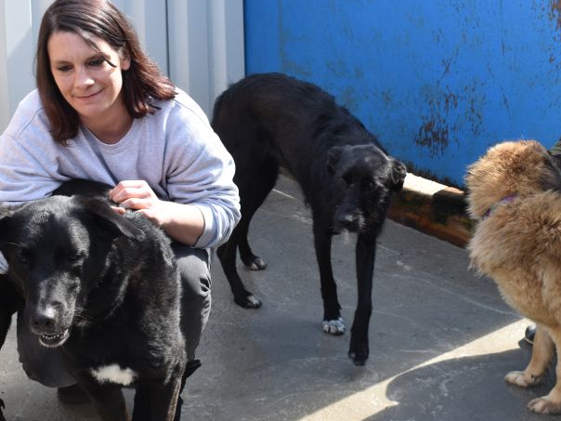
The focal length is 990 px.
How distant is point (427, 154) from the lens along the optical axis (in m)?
5.35

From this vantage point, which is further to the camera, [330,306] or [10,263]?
[330,306]

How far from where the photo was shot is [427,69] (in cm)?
518

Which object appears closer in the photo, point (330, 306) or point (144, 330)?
point (144, 330)

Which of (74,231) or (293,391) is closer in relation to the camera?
(74,231)

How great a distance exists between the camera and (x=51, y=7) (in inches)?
114

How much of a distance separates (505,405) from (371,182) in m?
1.06

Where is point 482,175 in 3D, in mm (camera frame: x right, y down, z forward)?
(710, -124, 3434)

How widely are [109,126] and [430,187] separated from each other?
2373mm

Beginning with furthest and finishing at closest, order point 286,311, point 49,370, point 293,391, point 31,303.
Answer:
point 286,311
point 293,391
point 49,370
point 31,303

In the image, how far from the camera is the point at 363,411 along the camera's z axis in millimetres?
3464

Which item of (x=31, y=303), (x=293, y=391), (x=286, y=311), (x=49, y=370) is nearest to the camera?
(x=31, y=303)

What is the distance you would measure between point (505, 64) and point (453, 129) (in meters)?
0.49

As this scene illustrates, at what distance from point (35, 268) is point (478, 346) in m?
2.06

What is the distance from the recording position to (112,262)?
2.58 meters

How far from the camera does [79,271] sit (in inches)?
98.3

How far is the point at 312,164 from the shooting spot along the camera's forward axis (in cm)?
428

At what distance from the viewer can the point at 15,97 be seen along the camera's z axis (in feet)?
15.1

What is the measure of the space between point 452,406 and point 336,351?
60cm

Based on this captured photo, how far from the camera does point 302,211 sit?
536 cm

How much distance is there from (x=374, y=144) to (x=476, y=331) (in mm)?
896

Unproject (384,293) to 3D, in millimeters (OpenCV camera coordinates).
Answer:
(468, 374, 4431)

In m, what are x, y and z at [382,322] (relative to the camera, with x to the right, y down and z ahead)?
(0.43, 0.48, 4.16)
